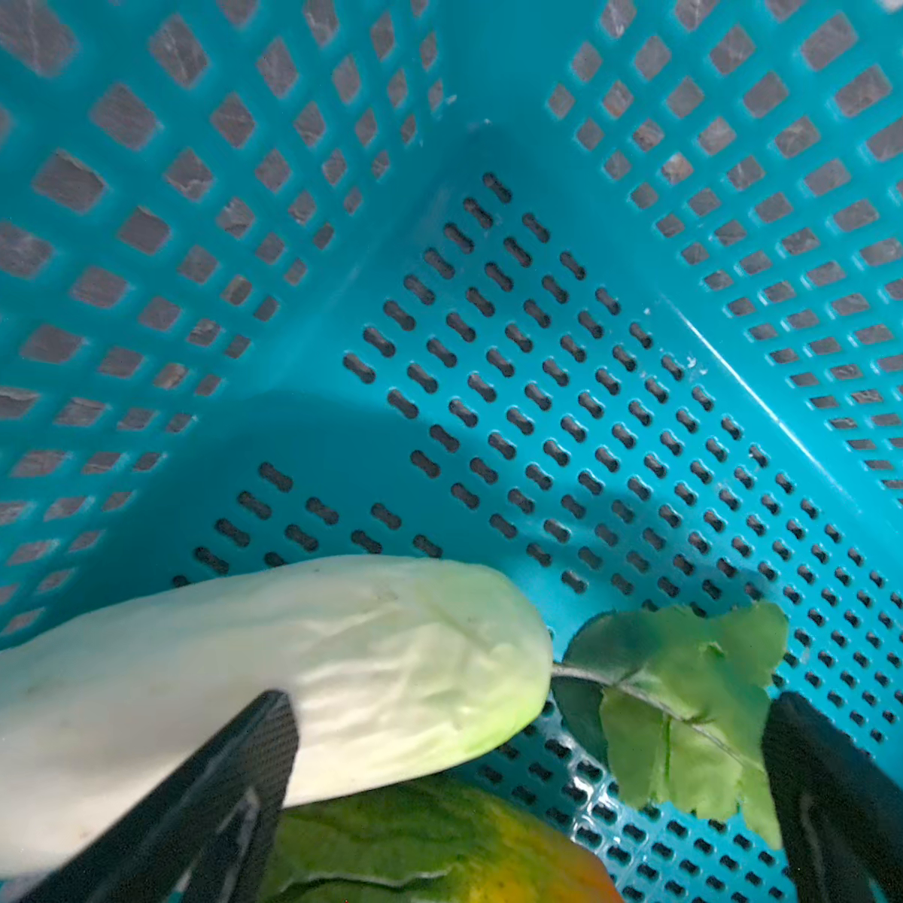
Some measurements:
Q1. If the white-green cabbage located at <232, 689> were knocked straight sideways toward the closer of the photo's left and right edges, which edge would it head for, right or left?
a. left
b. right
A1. a.

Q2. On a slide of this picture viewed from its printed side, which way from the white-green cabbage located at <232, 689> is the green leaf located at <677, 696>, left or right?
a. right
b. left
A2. a.

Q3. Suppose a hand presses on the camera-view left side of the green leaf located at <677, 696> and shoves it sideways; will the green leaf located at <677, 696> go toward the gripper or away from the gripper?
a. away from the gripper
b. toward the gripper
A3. a.

